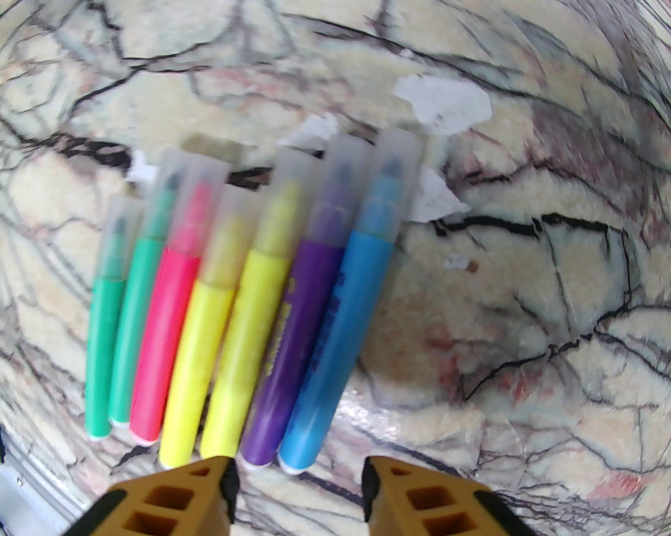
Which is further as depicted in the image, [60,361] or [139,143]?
[60,361]

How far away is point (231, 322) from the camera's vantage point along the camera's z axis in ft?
0.398

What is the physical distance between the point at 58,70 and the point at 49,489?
0.343 meters

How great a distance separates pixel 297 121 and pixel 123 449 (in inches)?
7.51

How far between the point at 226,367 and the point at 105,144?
4.59 inches

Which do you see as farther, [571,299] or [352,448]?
[352,448]

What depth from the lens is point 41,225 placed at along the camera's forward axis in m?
0.155

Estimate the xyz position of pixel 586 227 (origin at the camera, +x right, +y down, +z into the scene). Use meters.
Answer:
(0.110, -0.017, 0.100)

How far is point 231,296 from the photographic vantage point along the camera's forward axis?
4.79 inches

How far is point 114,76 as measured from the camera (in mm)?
134

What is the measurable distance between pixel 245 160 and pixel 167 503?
11.4 centimetres

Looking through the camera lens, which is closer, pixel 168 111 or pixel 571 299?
pixel 571 299

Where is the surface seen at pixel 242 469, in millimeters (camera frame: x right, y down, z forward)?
(-28, 93, 144)

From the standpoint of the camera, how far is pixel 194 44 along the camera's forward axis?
12.3cm

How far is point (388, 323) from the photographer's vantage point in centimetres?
12.2

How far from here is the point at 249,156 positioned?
0.409 feet

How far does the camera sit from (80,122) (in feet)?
0.463
